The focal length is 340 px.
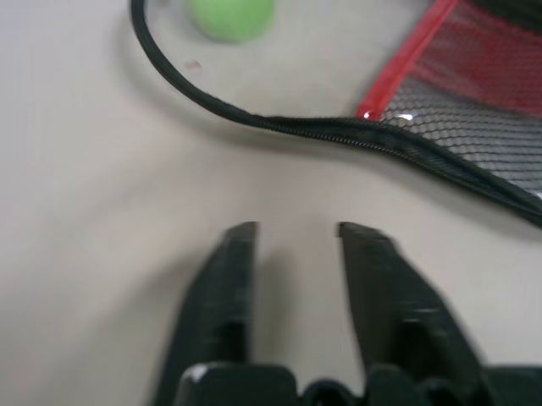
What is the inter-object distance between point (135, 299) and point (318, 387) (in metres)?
0.067

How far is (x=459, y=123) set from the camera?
0.470ft

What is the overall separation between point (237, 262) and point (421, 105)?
117mm

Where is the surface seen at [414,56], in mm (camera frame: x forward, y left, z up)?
(163, -70, 73)

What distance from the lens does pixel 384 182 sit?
0.137m

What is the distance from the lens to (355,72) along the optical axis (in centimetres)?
16.5

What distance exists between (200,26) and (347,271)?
0.141 metres

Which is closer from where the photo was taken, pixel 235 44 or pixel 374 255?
pixel 374 255

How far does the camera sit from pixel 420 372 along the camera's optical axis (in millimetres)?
75

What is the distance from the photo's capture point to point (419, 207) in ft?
0.435

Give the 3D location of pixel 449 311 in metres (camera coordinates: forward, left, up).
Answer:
(0.074, -0.040, -0.024)

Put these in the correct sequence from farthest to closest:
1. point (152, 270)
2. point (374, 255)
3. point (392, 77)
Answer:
1. point (392, 77)
2. point (152, 270)
3. point (374, 255)

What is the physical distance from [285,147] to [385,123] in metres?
0.043

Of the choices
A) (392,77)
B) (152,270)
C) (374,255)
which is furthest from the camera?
(392,77)

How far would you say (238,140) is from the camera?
5.50 inches

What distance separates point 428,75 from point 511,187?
0.065 m

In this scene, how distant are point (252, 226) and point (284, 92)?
7.9cm

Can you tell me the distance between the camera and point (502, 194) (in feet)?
0.416

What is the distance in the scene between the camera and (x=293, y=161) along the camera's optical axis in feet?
0.449

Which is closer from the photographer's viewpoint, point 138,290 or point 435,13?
point 138,290

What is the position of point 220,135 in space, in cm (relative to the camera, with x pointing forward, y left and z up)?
(14.0, 2.2, 2.9)

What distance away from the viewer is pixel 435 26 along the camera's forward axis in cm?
17.2
